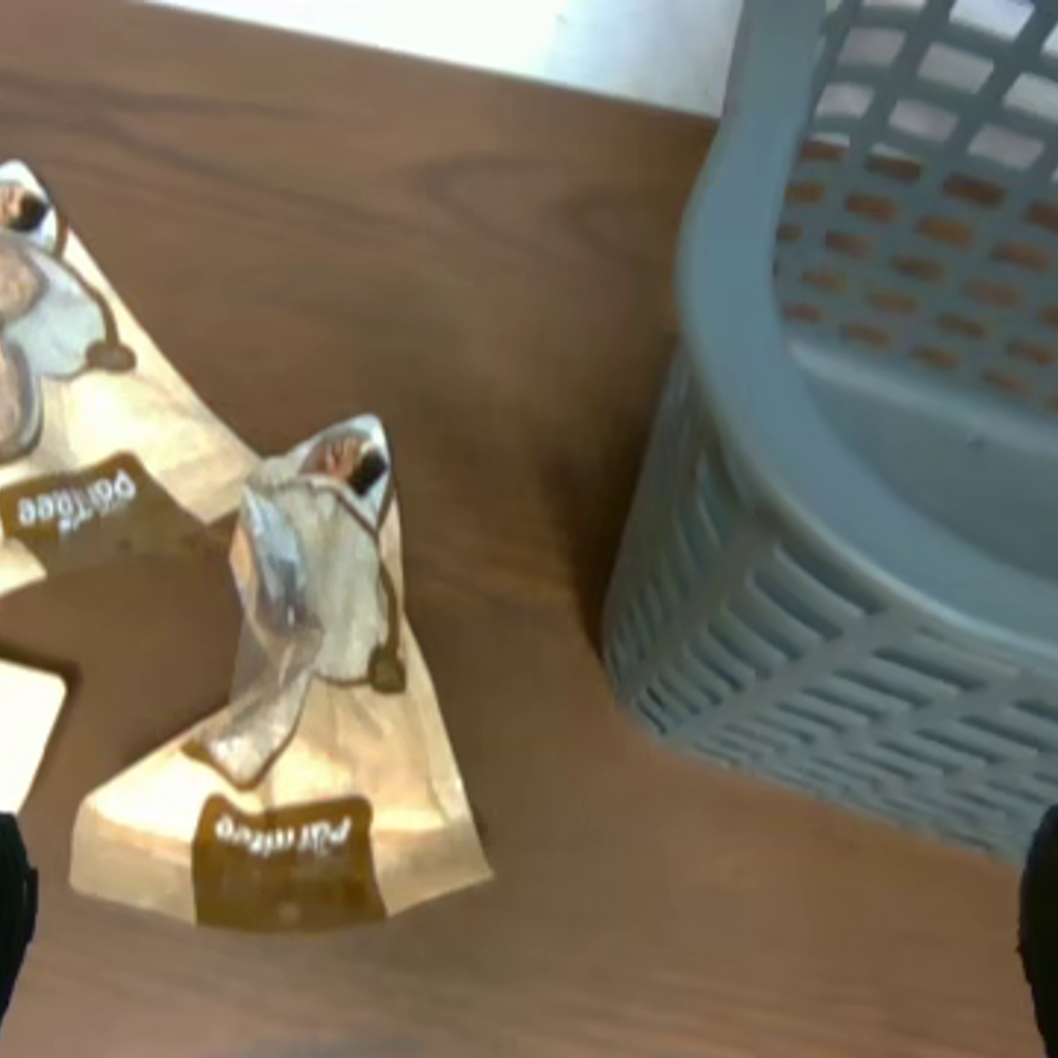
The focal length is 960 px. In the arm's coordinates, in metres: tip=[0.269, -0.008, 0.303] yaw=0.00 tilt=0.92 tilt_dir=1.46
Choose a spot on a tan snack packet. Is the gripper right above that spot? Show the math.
Tan snack packet: pixel (77, 465)
Spot straight below the gripper: (355, 964)
Gap right in the picture ≈ -0.140 m
Gap up in the picture ≈ 0.203 m
Picture right, in the arm's axes = (cos(yaw), sin(yaw)) = (cos(0.00), sin(0.00)) = (1.000, 0.000)
Picture up, in the arm's axes = (-sin(yaw), cos(yaw)) = (0.000, 1.000)
Move = gap right × picture right + gap up × picture up = -0.140 × (1.000, 0.000) + 0.203 × (0.000, 1.000) = (-0.140, 0.203) m
Goal = tip + move = (0.269, -0.008) + (-0.140, 0.203) = (0.129, 0.195) m
Length of the move = √((-0.140)² + 0.203²) = 0.247 m
Lined up (within 0.02 m)? 0.247 ≥ 0.02, so no
